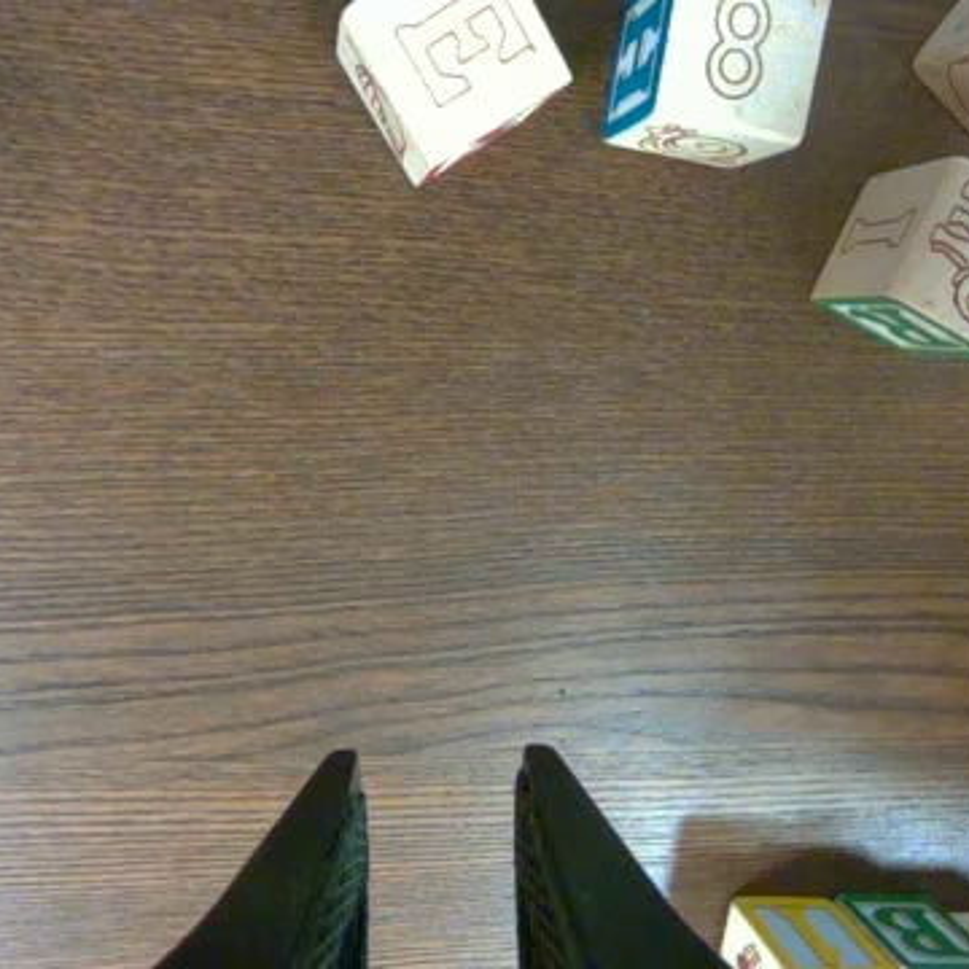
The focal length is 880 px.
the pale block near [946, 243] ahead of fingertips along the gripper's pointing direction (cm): 10.8
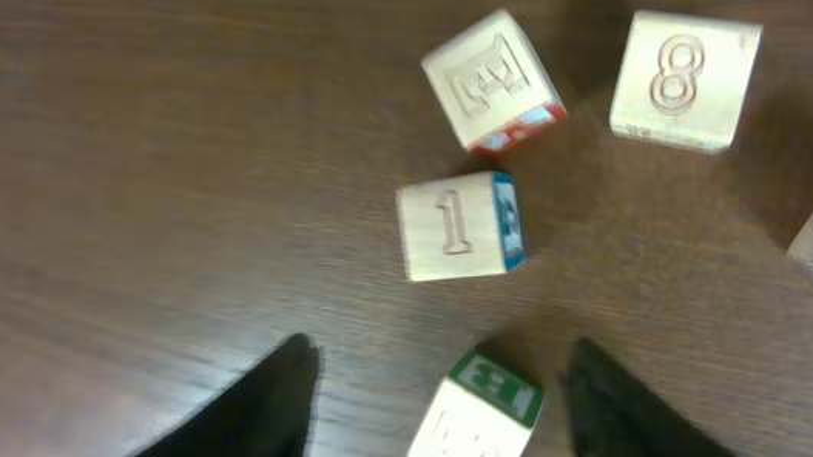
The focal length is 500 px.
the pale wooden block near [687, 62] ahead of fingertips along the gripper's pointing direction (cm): 5.9
